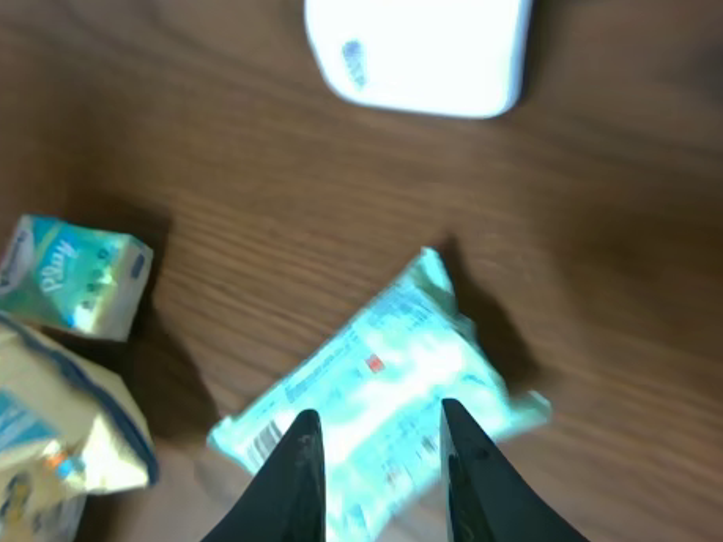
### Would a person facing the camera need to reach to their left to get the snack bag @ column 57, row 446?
no

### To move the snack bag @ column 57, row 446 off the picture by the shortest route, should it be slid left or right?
left

